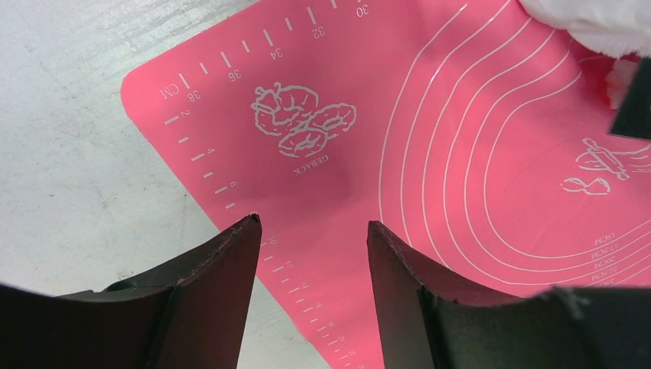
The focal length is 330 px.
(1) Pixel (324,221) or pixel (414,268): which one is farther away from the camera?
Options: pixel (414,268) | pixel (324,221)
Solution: pixel (324,221)
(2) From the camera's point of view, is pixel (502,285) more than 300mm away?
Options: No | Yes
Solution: No
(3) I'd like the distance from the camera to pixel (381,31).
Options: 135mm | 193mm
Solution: 135mm
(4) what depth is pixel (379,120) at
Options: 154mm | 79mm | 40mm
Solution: 154mm
